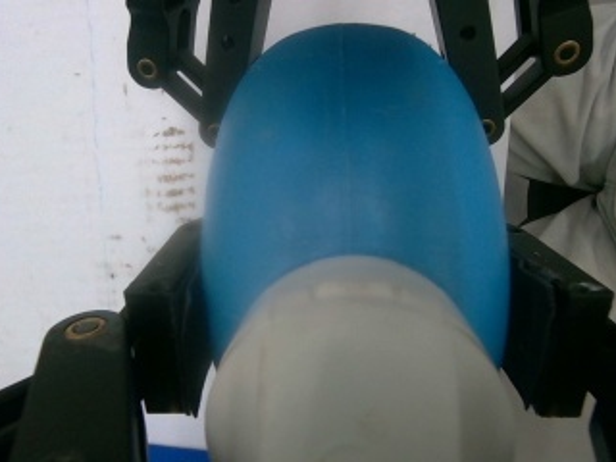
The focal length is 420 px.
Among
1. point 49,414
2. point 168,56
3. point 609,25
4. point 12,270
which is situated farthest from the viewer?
point 609,25

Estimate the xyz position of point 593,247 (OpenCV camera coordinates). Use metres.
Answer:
(0.287, 0.017, 0.418)

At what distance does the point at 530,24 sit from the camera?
0.08 metres

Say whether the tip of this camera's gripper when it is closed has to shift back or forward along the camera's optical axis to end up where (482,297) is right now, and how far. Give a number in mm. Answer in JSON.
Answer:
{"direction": "back", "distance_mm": 44}

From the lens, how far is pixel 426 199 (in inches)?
2.65

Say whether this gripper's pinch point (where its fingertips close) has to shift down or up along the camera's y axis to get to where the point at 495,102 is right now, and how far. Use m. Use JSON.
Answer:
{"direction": "up", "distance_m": 0.034}

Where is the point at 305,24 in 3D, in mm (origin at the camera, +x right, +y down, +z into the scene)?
(-2, -142, 286)

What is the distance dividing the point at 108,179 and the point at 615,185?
46.3 cm

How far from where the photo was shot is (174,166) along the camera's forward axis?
313 millimetres

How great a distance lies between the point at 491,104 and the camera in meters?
0.09

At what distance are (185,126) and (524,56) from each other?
10.47 inches

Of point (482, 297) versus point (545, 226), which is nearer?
point (482, 297)

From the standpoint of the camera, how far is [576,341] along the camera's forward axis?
0.235 feet

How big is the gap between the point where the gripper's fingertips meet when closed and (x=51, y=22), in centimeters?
32.0

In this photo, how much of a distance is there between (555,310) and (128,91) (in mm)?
316

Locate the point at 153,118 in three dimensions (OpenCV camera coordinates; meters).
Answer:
(-0.115, -0.083, 0.309)

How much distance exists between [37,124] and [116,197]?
8.3 centimetres

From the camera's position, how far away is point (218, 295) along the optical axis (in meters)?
0.07

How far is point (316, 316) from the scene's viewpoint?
0.197 ft

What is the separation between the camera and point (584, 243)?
424mm

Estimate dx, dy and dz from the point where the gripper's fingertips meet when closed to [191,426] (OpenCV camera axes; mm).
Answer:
(-106, 155, 232)

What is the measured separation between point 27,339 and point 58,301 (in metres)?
0.05

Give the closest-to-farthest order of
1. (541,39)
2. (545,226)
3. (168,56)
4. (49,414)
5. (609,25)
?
1. (49,414)
2. (541,39)
3. (168,56)
4. (609,25)
5. (545,226)

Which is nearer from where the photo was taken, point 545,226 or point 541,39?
point 541,39

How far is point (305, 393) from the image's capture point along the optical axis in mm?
55

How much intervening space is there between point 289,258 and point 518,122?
1.367ft

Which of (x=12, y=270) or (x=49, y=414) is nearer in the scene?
(x=49, y=414)
